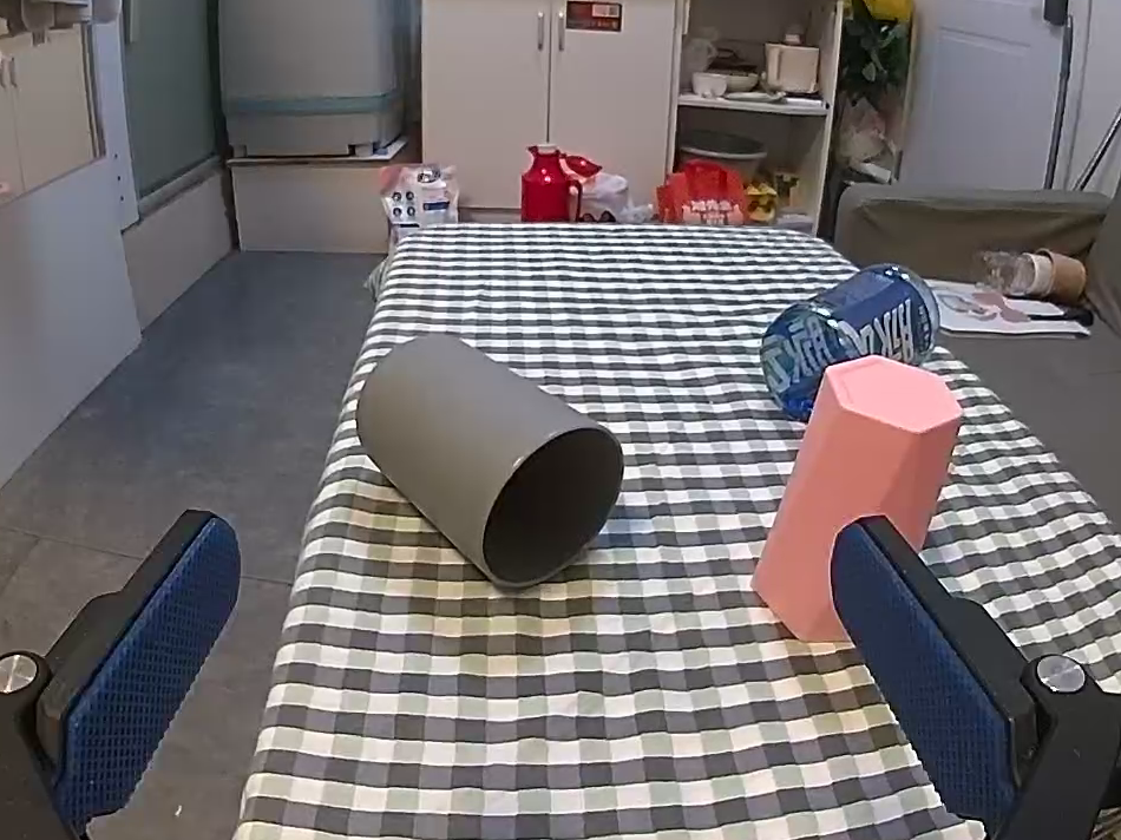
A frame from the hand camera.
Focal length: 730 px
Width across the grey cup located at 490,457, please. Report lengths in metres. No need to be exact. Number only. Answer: 0.07
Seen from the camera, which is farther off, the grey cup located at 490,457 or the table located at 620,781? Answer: grey cup
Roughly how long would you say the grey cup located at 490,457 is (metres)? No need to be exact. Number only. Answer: 0.12
